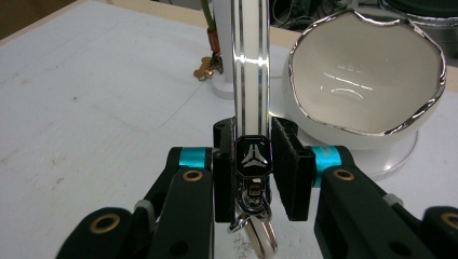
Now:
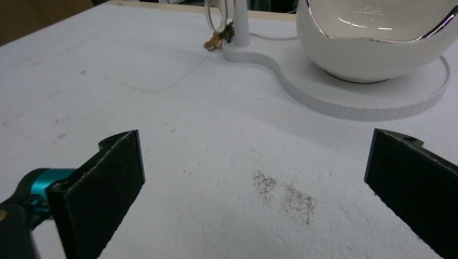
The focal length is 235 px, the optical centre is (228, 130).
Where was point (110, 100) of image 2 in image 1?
[104, 139]
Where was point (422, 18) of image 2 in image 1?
[399, 84]
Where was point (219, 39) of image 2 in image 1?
[210, 69]
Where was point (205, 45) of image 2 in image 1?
[195, 74]
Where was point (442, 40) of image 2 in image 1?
[405, 133]
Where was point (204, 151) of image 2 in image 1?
hidden
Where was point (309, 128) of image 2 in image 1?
hidden
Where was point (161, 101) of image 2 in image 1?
[152, 145]
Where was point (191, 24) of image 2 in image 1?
[182, 40]
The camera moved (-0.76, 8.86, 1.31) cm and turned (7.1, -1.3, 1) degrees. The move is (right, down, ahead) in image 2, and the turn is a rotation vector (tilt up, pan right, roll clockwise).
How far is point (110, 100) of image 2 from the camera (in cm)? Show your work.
Match in image 1: (104, 139)
Lens distortion: small
Corrected for the turn = (104, 139) rotated by (-7.1, 1.3, -1) degrees = (110, 170)
Parallax in y = 170 − 100 = 70 px
Pixels from centre = 170 − 130 = 40 px
Depth = (focal length × move down − pixels from centre × move ahead) / parallax = (235 × 8.86 − 40 × 1.31) / 70 = (2082.1 − 52.4) / 70 = 2029.7 / 70 = 29.0 cm
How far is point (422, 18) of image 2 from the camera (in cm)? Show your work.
Match in image 1: (399, 84)
Lens distortion: small
Corrected for the turn = (399, 84) rotated by (-7.1, 1.3, -1) degrees = (404, 110)
Parallax in y = 110 − 18 = 92 px
Pixels from centre = 110 − 130 = -20 px
Depth = (focal length × move down − pixels from centre × move ahead) / parallax = (235 × 8.86 − (-20) × 1.31) / 92 = (2082.1 − (-26.2)) / 92 = 2108.3 / 92 = 22.9 cm
